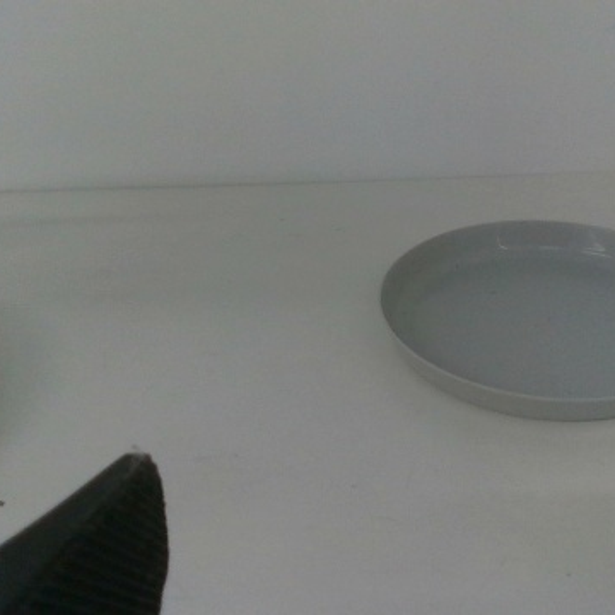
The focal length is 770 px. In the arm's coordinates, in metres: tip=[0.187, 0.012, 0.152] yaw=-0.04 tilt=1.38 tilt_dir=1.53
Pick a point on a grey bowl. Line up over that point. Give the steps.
Grey bowl: at (550, 316)
Spot straight below the gripper: below the image
Offset right in the image ≈ 0.101 m
Offset up in the image ≈ 0.287 m
Image right, in the arm's axes = (cos(yaw), sin(yaw)) = (cos(-0.04), sin(-0.04)) = (0.999, -0.040)
Image up, in the arm's axes = (-sin(yaw), cos(yaw)) = (0.040, 0.999)
Move = offset right · image right + offset up · image up = 0.101 · (0.999, -0.040) + 0.287 · (0.040, 0.999) = (0.112, 0.283) m
Target = tip + move = (0.187, 0.012) + (0.112, 0.283) = (0.299, 0.295) m
Length of the move = √(0.112² + 0.283²) = 0.304 m
Lined up before the move (within 0.02 m)? 0.304 ≥ 0.02, so no
